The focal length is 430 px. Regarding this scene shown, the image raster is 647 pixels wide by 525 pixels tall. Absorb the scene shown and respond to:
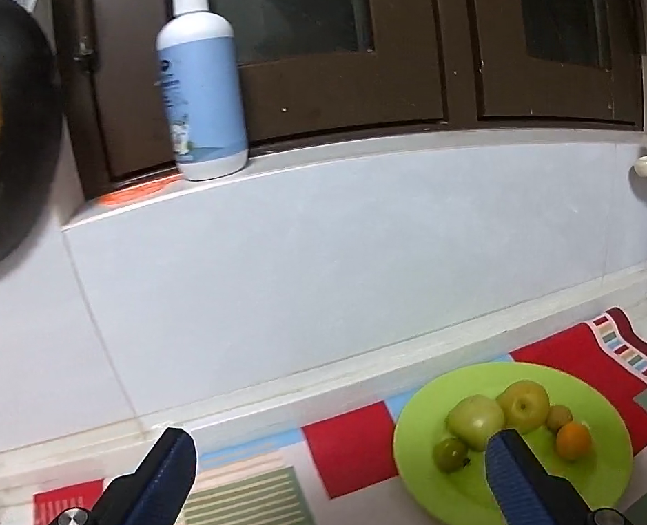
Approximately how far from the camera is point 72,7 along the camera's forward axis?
264 millimetres

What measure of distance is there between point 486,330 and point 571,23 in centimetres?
42.9

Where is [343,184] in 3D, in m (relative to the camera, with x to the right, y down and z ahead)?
(0.016, -0.064, 0.338)

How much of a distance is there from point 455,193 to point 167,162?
0.852 ft

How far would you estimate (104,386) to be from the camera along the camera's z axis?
326 mm

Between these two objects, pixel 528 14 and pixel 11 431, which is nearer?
pixel 11 431

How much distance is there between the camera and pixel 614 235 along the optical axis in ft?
1.543

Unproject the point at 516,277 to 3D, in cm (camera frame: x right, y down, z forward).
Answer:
(21.2, 1.2, 43.2)

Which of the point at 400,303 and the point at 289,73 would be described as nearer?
the point at 289,73

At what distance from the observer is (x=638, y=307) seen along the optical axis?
0.504 metres

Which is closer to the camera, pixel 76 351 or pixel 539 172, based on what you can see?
pixel 76 351

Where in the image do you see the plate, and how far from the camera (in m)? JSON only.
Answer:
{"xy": [433, 498], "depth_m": 0.276}

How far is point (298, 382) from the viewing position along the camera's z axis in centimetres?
38.3

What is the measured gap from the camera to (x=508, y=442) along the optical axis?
3.69 inches

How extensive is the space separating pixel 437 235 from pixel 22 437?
0.450 metres

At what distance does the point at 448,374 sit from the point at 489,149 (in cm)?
22.8

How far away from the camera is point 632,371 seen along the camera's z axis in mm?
380

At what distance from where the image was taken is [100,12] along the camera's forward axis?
0.936ft
